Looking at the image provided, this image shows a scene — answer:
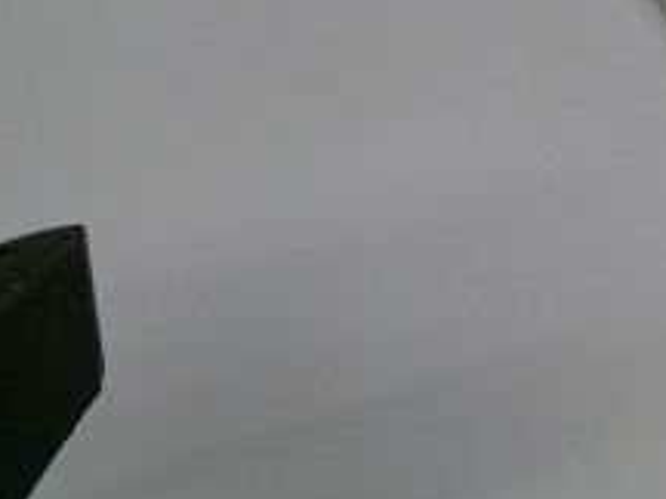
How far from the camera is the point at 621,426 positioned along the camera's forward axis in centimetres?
20.2

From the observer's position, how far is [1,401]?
74mm

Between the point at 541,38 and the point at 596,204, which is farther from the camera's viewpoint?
the point at 541,38

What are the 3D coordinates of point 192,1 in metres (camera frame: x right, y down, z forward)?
(-0.055, -0.099, 0.268)

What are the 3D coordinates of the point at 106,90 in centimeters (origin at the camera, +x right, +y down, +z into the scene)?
(-8.0, -5.7, 24.3)

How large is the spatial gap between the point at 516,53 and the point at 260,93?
10.9cm

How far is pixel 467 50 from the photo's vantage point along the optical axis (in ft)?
0.892

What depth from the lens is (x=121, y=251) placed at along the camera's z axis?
0.701 feet

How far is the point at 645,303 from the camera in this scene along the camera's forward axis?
22.3 centimetres

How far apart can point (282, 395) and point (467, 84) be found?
144 millimetres

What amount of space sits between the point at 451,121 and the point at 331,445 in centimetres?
13.0

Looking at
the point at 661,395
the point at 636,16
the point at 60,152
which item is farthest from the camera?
the point at 636,16

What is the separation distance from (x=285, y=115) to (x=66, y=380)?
17.3 centimetres

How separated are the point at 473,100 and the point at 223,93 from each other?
96 mm

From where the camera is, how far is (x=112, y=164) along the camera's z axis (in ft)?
0.749

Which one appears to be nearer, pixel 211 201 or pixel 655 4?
pixel 211 201

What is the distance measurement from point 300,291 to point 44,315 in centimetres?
13.4

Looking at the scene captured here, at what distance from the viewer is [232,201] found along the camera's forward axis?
226 millimetres

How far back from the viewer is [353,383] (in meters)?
0.200

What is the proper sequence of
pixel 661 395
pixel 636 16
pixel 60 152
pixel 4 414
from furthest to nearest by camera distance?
1. pixel 636 16
2. pixel 60 152
3. pixel 661 395
4. pixel 4 414

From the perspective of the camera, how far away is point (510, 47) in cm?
27.5

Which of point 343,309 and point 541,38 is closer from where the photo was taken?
point 343,309

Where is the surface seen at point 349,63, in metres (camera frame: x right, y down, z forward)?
(0.007, -0.073, 0.262)
